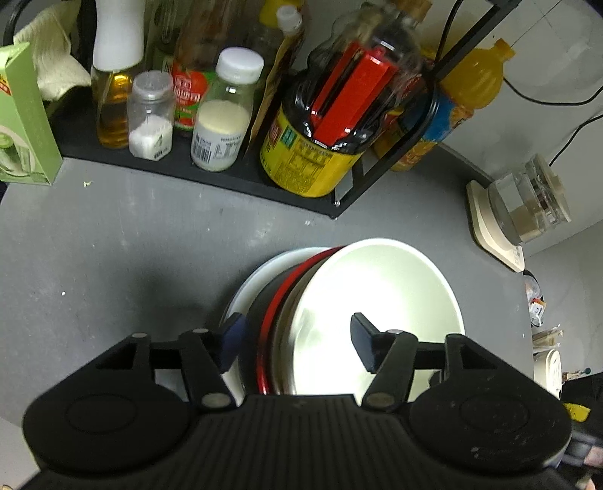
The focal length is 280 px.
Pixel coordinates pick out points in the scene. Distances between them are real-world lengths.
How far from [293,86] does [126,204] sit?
196 millimetres

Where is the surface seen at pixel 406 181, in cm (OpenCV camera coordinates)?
(18.1, -11.3, 43.4)

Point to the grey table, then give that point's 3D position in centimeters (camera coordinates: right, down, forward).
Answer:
[112,245], at (-17.3, -0.4, 22.3)

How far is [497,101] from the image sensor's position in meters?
0.34

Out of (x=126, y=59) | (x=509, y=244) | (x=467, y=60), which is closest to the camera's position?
(x=126, y=59)

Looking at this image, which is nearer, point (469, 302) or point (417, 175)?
point (469, 302)

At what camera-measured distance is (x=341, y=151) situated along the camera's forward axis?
239 mm

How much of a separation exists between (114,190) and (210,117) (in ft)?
0.41

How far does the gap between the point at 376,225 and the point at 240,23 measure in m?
0.29

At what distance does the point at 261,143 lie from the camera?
31.1cm

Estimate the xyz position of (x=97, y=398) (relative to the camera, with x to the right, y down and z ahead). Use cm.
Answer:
(-5.0, 3.7, 4.9)

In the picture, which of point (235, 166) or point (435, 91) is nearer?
point (435, 91)

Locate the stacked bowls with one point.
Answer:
(377, 320)

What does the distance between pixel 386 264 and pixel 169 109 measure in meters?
0.23

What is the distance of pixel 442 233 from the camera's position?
425 millimetres

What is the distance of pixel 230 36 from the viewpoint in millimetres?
189

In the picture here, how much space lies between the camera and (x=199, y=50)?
7.53 inches

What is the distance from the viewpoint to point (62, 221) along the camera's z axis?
0.674 feet

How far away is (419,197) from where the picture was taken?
1.424 feet
